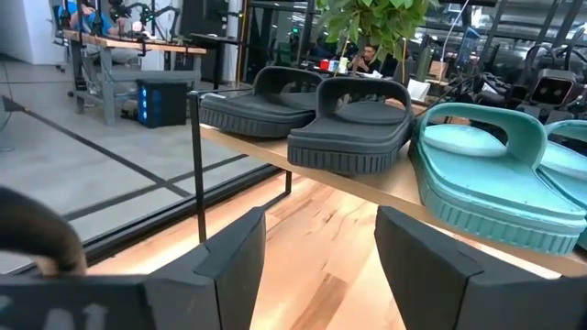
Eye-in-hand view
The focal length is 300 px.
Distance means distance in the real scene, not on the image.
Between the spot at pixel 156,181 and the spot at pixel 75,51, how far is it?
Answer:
192.6 cm
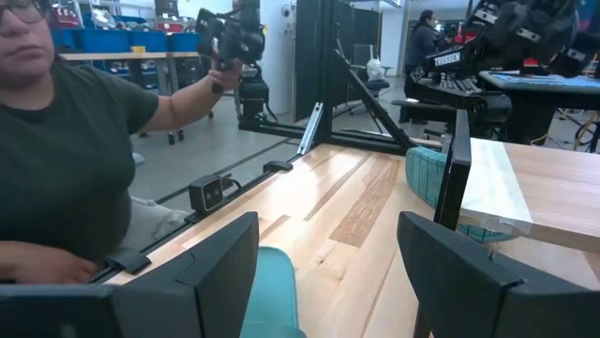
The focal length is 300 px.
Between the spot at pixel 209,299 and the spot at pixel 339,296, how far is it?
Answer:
28.5 cm
